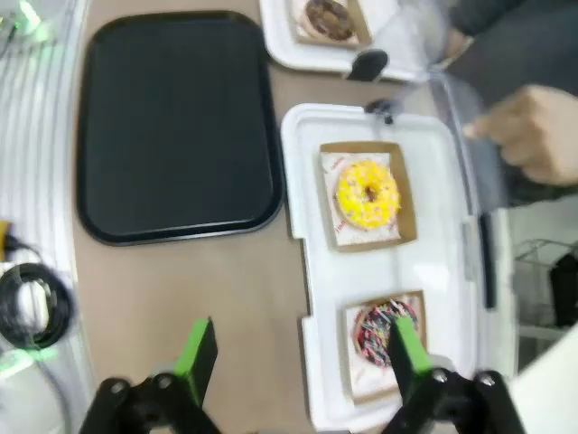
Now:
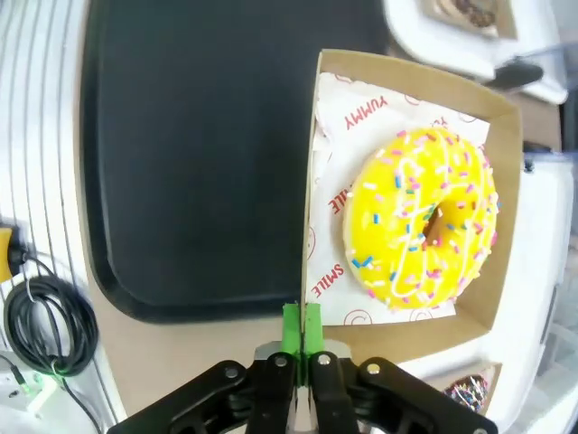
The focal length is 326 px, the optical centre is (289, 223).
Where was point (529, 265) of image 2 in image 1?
[428, 210]
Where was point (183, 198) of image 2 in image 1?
[141, 162]
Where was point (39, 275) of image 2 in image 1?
[27, 262]
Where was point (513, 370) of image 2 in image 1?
[449, 314]
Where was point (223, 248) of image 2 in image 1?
[166, 193]
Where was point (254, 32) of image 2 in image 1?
[185, 64]
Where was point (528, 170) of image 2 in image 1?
[389, 123]
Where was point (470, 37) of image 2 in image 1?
[335, 49]
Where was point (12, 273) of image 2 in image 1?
[5, 256]
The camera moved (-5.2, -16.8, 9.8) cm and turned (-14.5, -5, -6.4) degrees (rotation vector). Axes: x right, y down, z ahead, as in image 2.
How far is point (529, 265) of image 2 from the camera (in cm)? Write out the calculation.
In image 1: (428, 210)
Lens distortion: too large to triangulate
Estimated depth ≈ 35.2 cm
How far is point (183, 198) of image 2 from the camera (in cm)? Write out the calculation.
In image 1: (141, 162)
Lens distortion: too large to triangulate
Estimated depth ≈ 25.9 cm
